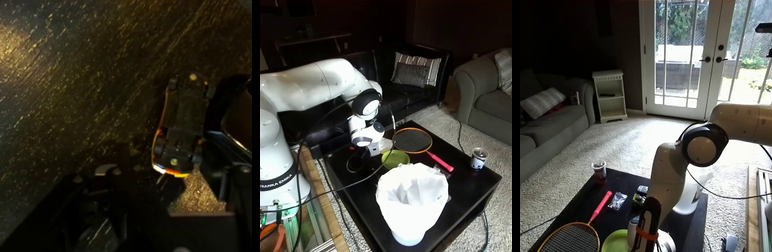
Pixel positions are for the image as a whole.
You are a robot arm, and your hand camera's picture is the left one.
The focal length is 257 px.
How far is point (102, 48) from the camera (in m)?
0.182
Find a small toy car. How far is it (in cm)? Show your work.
Position in the image: (183, 123)
Opposite edges: (168, 174), (192, 73)
Size in pixels = sqrt((192 - 168)^2 + (174 - 73)^2) = 104 px
True size: about 7.1 cm
Depth = focal length * true size / size in pixels = 257 * 7.1 / 104 = 17.5 cm
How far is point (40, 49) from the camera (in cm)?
17.4
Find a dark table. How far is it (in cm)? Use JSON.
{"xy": [34, 105], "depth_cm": 16.9}
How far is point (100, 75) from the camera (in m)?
0.179
